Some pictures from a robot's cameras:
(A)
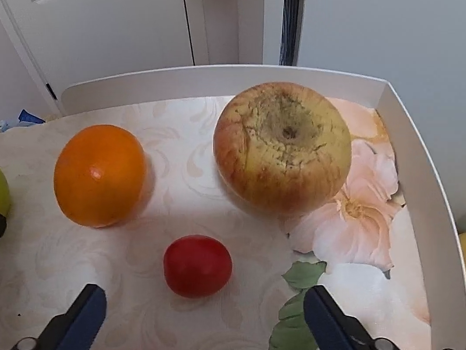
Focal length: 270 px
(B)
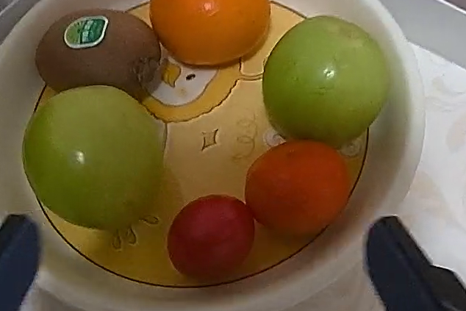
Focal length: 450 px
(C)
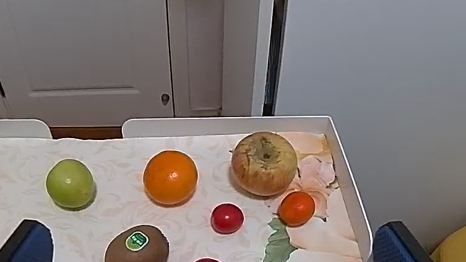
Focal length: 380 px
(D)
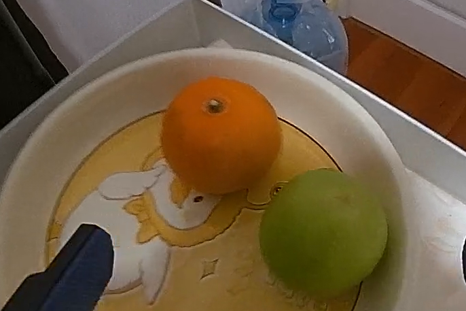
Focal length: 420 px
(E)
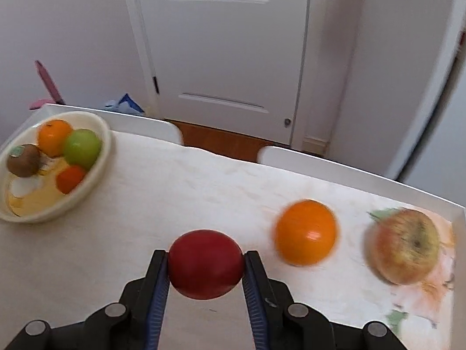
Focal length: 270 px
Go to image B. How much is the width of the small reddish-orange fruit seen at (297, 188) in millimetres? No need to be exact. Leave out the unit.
36

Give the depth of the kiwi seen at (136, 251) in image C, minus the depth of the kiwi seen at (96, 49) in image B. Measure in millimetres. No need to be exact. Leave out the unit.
141

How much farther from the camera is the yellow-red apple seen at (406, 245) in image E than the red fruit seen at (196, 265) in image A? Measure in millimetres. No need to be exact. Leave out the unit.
57

